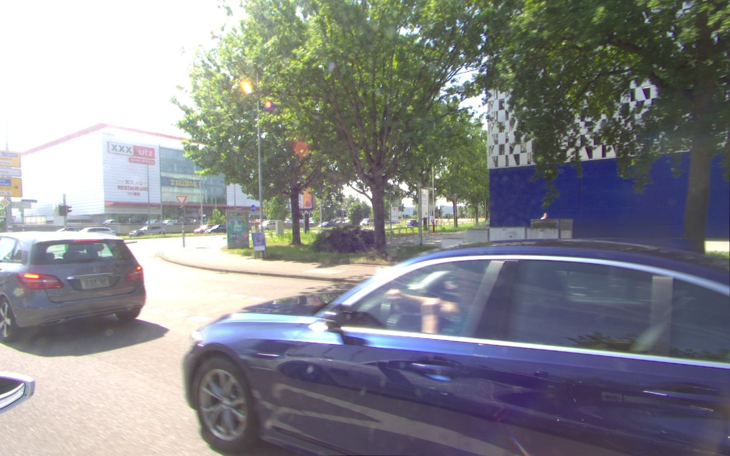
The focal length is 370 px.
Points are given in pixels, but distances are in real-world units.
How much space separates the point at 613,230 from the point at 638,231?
0.56 meters

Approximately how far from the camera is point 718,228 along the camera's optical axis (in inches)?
804

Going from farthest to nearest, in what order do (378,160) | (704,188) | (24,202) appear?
1. (24,202)
2. (378,160)
3. (704,188)

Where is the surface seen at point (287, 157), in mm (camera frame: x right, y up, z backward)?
(-4513, 4346, -21635)

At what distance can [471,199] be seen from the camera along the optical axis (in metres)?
64.7

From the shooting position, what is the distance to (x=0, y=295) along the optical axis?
5.45 m

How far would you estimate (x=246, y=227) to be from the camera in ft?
82.3

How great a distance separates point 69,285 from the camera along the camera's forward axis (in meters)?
5.44

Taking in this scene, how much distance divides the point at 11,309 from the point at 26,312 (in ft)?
1.35

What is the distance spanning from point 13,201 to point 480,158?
4412cm

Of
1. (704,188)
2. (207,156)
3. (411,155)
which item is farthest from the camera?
(207,156)

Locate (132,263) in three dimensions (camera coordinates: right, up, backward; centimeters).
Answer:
(-387, -46, -619)

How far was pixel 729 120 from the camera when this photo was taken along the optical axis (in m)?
8.99

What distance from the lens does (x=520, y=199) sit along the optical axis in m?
25.7

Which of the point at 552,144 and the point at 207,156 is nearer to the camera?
the point at 552,144

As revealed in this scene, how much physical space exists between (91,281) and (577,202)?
25.6 metres

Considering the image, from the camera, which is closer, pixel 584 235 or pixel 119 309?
pixel 119 309

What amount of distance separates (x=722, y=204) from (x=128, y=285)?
27.4m

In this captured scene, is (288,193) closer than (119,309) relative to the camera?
No

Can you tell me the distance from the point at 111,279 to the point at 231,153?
21164 millimetres

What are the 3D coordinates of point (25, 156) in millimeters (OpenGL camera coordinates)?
(-23672, 5260, -25979)

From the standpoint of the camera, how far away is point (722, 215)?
20.3 metres

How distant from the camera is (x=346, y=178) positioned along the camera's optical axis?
95.6 ft
